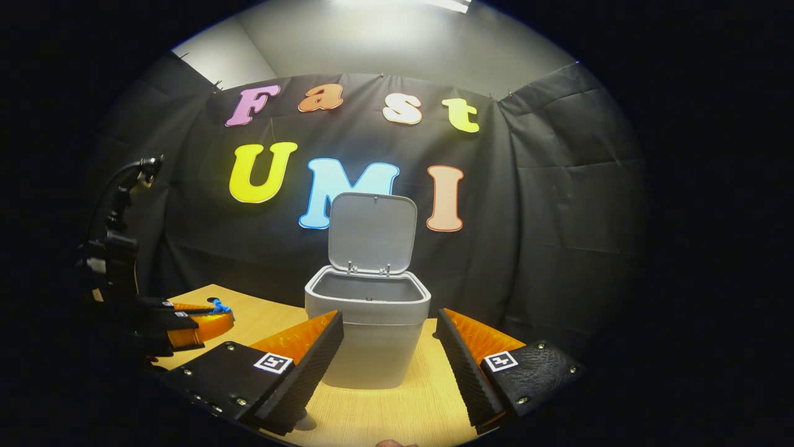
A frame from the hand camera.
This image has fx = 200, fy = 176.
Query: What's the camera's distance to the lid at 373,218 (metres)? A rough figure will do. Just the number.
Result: 0.43
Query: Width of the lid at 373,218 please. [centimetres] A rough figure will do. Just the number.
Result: 19
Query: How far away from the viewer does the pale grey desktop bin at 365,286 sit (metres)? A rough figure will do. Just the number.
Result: 0.45
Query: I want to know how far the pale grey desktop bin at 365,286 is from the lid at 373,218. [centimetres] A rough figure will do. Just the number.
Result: 18
